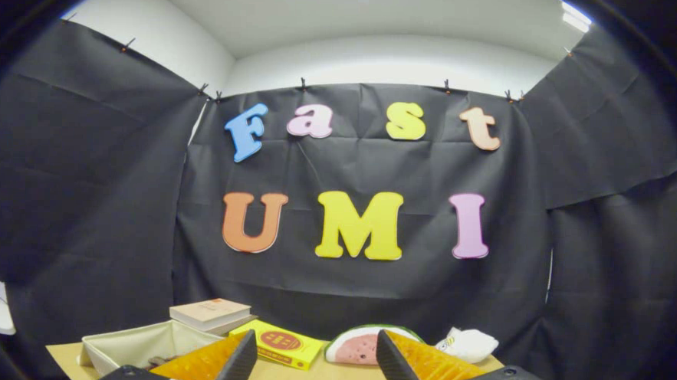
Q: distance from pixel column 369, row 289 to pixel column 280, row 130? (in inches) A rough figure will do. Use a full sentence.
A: From pixel column 369, row 289 to pixel column 280, row 130 it is 39 inches.
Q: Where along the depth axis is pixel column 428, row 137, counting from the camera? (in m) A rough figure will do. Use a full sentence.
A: Pixel column 428, row 137 has a depth from the camera of 1.08 metres.
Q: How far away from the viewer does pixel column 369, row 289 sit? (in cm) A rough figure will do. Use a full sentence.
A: In camera coordinates, pixel column 369, row 289 has a depth of 90 centimetres.
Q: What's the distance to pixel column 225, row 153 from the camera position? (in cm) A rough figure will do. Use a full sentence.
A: The z-distance from the camera to pixel column 225, row 153 is 128 centimetres.
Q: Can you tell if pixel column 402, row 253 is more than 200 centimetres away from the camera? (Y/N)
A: N.
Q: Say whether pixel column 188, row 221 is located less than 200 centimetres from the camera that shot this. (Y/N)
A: Y.
